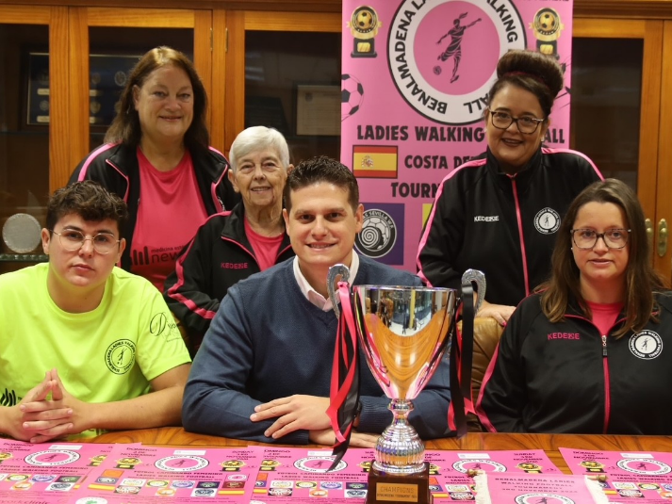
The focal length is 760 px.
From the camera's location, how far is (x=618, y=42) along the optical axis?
3.34 meters

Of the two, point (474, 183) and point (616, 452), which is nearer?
point (616, 452)

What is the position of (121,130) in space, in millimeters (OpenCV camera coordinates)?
(-790, -447, 2779)

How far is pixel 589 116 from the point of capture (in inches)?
138

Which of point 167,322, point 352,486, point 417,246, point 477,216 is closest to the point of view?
point 352,486

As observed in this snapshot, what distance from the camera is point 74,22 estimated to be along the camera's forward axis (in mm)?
3270

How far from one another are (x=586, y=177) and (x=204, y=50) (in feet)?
5.62

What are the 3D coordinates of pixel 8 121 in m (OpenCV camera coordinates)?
(-1.50, -0.60, 3.47)

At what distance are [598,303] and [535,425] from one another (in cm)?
36

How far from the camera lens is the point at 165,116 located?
2736 mm

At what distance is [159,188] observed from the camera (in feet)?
9.08

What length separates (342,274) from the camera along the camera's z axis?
4.17ft

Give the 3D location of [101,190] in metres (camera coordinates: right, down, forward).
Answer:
(-0.59, -0.15, 1.90)

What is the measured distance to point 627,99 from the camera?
3398 millimetres

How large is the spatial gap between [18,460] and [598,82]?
296 cm

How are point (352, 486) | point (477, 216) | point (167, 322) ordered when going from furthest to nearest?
point (477, 216) → point (167, 322) → point (352, 486)

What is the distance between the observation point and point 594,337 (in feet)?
6.26

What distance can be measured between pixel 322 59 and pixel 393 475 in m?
2.65

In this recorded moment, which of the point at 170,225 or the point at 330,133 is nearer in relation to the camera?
the point at 170,225

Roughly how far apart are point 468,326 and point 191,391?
29.9 inches

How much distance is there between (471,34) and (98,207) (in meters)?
1.87

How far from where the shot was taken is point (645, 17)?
129 inches
